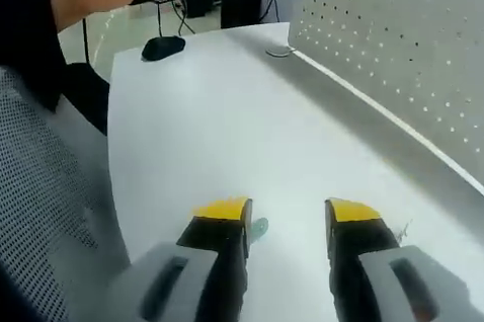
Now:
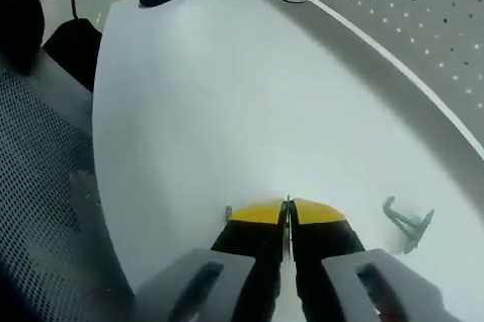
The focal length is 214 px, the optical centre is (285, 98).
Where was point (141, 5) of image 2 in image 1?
[143, 59]
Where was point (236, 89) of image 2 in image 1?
[231, 137]
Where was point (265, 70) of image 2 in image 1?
[256, 120]
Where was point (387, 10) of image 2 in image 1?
[360, 58]
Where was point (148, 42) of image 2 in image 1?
[152, 94]
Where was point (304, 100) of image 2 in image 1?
[289, 144]
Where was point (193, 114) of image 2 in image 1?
[197, 158]
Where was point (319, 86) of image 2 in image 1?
[302, 132]
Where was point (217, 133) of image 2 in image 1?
[217, 173]
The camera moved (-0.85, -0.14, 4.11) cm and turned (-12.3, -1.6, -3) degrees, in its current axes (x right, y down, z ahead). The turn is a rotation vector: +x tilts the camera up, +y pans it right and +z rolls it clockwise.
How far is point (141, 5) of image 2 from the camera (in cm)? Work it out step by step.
In image 1: (143, 59)
Lens distortion: too large to triangulate
Depth by eye ≈ 30.9 cm
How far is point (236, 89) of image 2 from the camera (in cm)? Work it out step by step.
In image 1: (231, 137)
Lens distortion: small
With the camera's turn undone = (231, 137) rotated by (12.3, 1.6, 3) degrees = (237, 88)
Shift in x = 237 − 236 = 1 px, too small to triangulate
Depth by eye ≈ 20.8 cm
